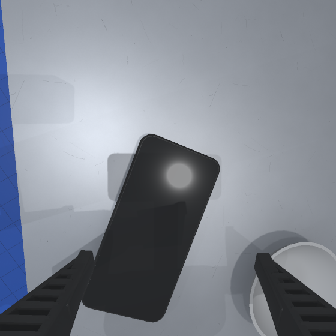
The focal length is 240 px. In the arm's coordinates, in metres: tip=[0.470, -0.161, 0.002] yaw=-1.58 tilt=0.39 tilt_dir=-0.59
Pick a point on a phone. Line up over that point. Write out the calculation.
Phone: pixel (151, 230)
Spot straight below the gripper: (154, 219)
Gap right in the image: about -0.002 m
Gap up in the image: about -0.009 m
Image right, in the arm's axes = (cos(yaw), sin(yaw)) = (cos(-1.58), sin(-1.58)) = (-0.009, -1.000)
Image up, in the arm's axes = (-sin(yaw), cos(yaw)) = (1.000, -0.009)
Move = gap right * image right + gap up * image up = -0.002 * (-0.009, -1.000) + (-0.009) * (1.000, -0.009) = (-0.009, 0.002) m
Target = tip + move = (0.470, -0.161) + (-0.009, 0.002) = (0.461, -0.159) m
Distance to move = sqrt((-0.009)^2 + 0.002^2) = 0.009 m
Already lined up (within 0.02 m)? 0.009 < 0.02, so yes
